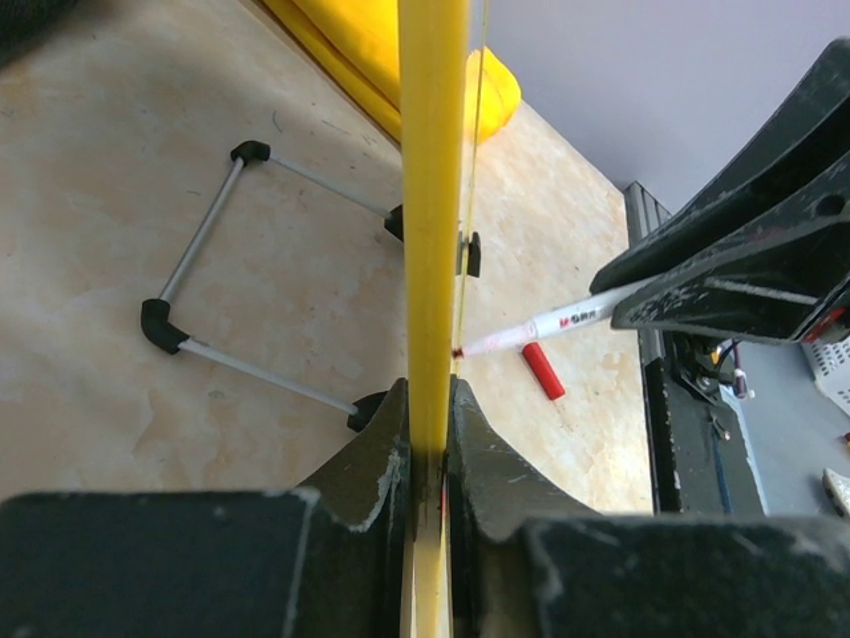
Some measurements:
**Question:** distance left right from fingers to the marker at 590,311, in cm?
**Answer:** right: 6.1 centimetres

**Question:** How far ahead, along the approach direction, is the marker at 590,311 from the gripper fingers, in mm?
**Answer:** 62 millimetres

